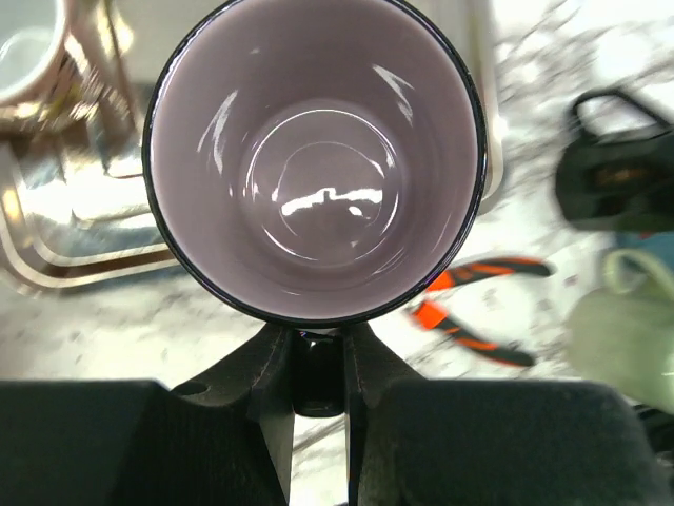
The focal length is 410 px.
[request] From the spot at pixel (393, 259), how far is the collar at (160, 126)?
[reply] Collar not visible.
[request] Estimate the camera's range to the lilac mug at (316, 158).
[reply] 14.2 cm.
